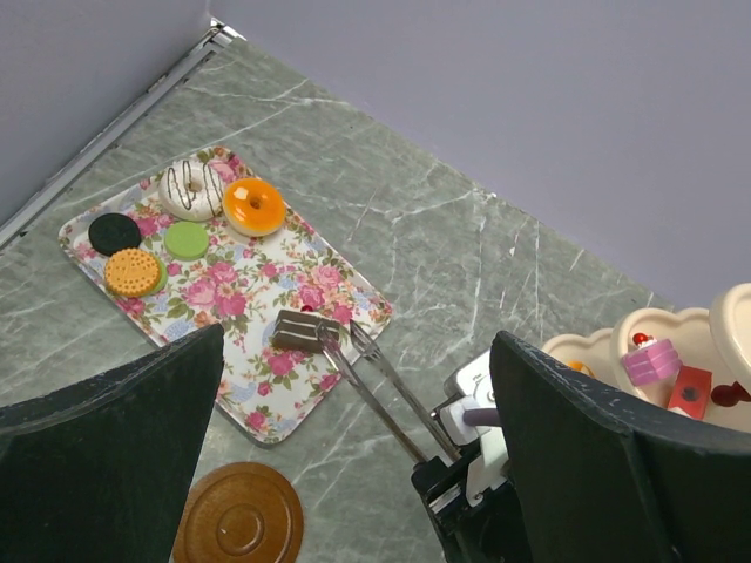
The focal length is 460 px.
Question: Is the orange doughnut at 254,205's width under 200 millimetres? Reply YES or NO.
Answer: YES

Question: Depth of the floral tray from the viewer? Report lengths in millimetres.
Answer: 498

